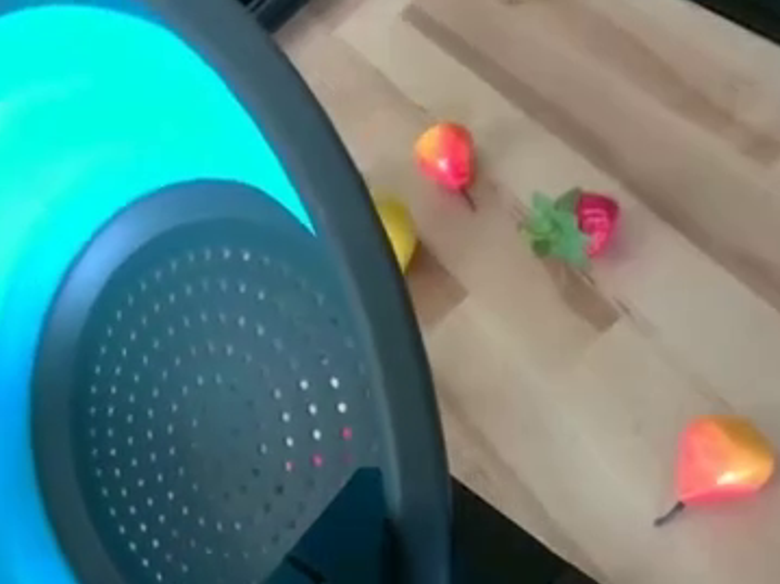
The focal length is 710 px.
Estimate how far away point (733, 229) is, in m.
0.309
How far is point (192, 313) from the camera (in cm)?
17.0
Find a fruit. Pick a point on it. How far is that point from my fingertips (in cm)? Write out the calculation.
Where the fingertips would meet: pixel (404, 517), depth ≈ 11.0 cm
Fruit: pixel (722, 472), depth ≈ 25.2 cm
Ahead = object depth − fingertip depth = 25.2 − 11.0 = 14.2 cm
Right of the fingertips ≈ 12.8 cm
Down from the fingertips ≈ 0.9 cm
Total distance = √(ahead² + right² + down²) = √(14.2² + 12.8² + 0.9²) = 19.1 cm
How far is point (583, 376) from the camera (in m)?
0.316
